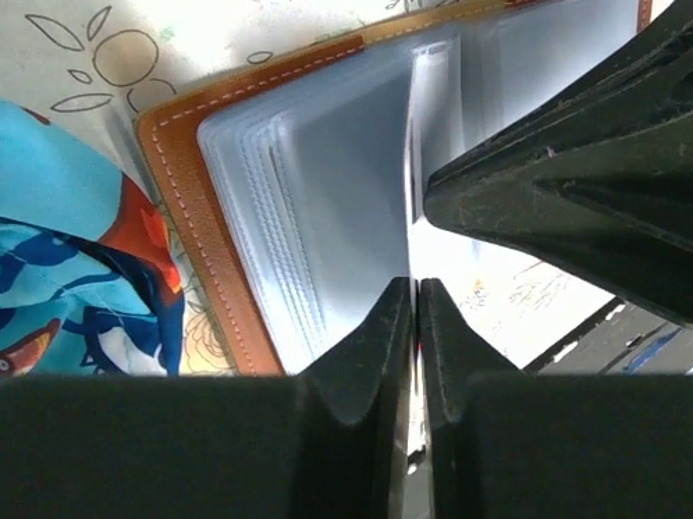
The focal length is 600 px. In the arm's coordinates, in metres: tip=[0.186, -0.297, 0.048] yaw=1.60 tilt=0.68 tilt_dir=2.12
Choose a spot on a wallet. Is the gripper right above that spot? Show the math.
Wallet: pixel (295, 152)
Where the gripper would land: (366, 234)
Error right in the picture ≈ -0.018 m
Error up in the picture ≈ 0.032 m
Picture right, in the arm's axes = (cos(yaw), sin(yaw)) = (cos(1.60), sin(1.60)) = (-0.029, 1.000)
Picture up, in the arm's axes = (-sin(yaw), cos(yaw)) = (-1.000, -0.029)
Move = error right × picture right + error up × picture up = -0.018 × (-0.029, 1.000) + 0.032 × (-1.000, -0.029) = (-0.031, -0.019) m
New position = tip + move = (0.186, -0.297) + (-0.031, -0.019) = (0.155, -0.316) m
Length of the move = √((-0.031)² + (-0.019)²) = 0.036 m
Lined up (within 0.02 m)? 0.036 ≥ 0.02, so no
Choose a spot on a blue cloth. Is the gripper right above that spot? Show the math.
Blue cloth: pixel (9, 276)
Where the gripper would land: (366, 234)
Error right in the picture ≈ -0.078 m
Error up in the picture ≈ 0.028 m (as if seen from straight overhead; perspective puts the point's pixel below the landing spot)
Picture right, in the arm's axes = (cos(yaw), sin(yaw)) = (cos(1.60), sin(1.60)) = (-0.029, 1.000)
Picture up, in the arm's axes = (-sin(yaw), cos(yaw)) = (-1.000, -0.029)
Move = error right × picture right + error up × picture up = -0.078 × (-0.029, 1.000) + 0.028 × (-1.000, -0.029) = (-0.026, -0.079) m
New position = tip + move = (0.186, -0.297) + (-0.026, -0.079) = (0.160, -0.376) m
Length of the move = √((-0.026)² + (-0.079)²) = 0.083 m
Lined up (within 0.02 m)? 0.083 ≥ 0.02, so no
